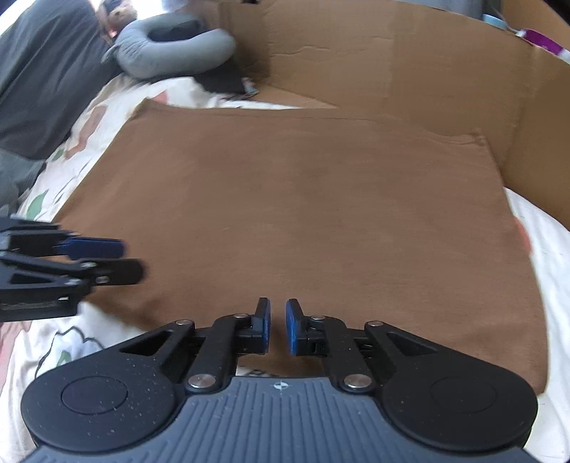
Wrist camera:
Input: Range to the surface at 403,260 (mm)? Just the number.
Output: 212
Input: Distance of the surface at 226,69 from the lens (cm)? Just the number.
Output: 48.8
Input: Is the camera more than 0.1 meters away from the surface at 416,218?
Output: yes
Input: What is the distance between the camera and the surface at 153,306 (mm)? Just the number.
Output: 201
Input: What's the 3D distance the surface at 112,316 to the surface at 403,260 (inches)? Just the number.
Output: 10.6
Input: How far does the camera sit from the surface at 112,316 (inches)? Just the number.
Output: 7.9
